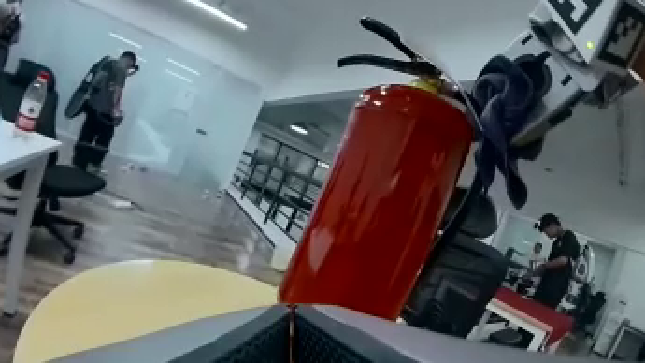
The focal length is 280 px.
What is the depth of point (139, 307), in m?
0.411
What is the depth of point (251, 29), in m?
5.342
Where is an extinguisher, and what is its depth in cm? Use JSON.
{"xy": [382, 193], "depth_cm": 24.3}
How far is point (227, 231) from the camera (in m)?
3.500
